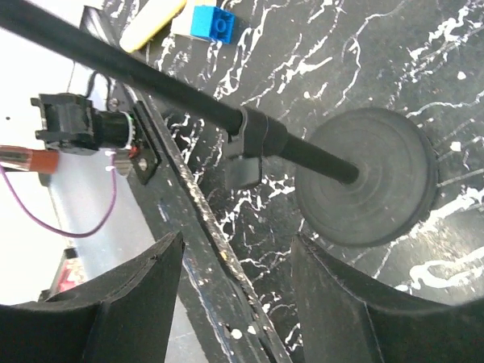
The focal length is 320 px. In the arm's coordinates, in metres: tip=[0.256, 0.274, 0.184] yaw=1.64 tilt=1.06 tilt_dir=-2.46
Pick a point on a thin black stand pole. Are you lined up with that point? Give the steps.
Thin black stand pole: pixel (18, 16)
Spot straight below the gripper: (363, 213)
Offset right in the picture ≈ -0.017 m
Offset up in the picture ≈ 0.080 m
Picture right, in the arm's axes = (cos(yaw), sin(yaw)) = (cos(1.64), sin(1.64)) = (-0.069, 0.998)
Picture up, in the arm's axes = (-sin(yaw), cos(yaw)) = (-0.998, -0.069)
Move = offset right × picture right + offset up × picture up = -0.017 × (-0.069, 0.998) + 0.080 × (-0.998, -0.069) = (-0.079, -0.022) m
New position = tip + move = (0.256, 0.274) + (-0.079, -0.022) = (0.177, 0.252) m
Length of the move = √((-0.079)² + (-0.022)²) = 0.082 m
Lined up (within 0.02 m)? 0.082 ≥ 0.02, so no
